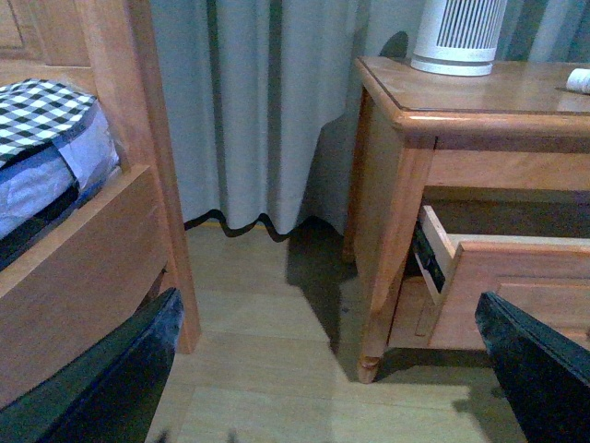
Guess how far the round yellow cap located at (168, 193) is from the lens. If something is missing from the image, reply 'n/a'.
n/a
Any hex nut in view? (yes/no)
no
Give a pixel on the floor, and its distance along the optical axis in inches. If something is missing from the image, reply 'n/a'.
(267, 322), 30.4 inches
